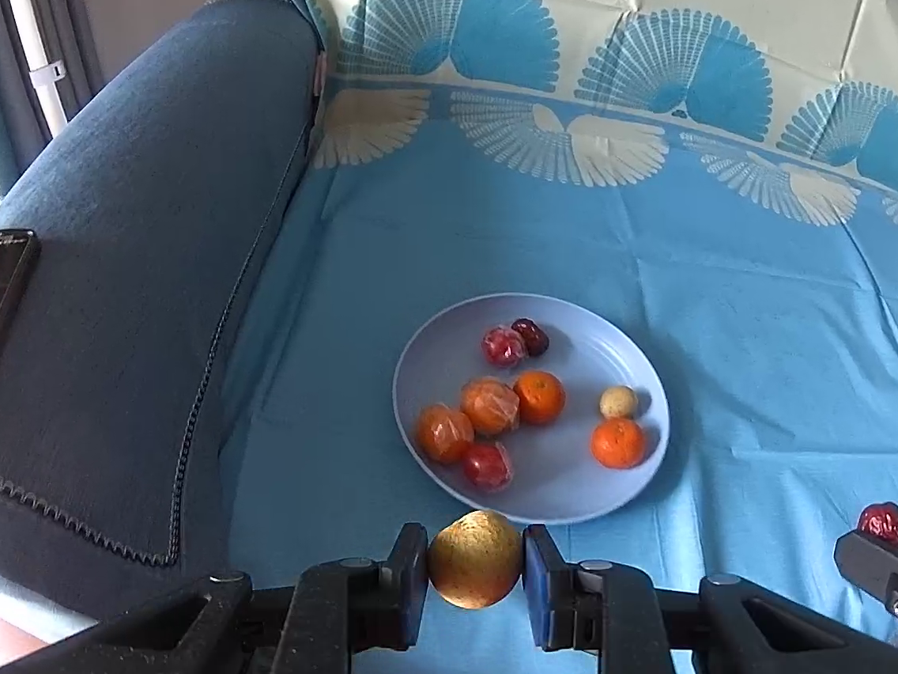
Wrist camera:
**Question:** Estimate the camera's range to the red fruit at pixel (x=488, y=468).
(a) 0.721 m (b) 0.183 m (c) 0.363 m
**Answer:** c

**Question:** Estimate the camera's range to the plate.
(a) 0.208 m (b) 0.113 m (c) 0.381 m
**Answer:** c

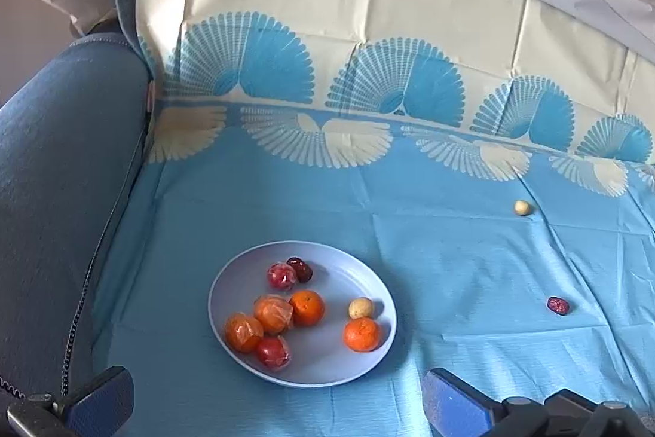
**Question:** Estimate the camera's range to the pale blue plate.
(a) 0.425 m (b) 0.266 m
**Answer:** a

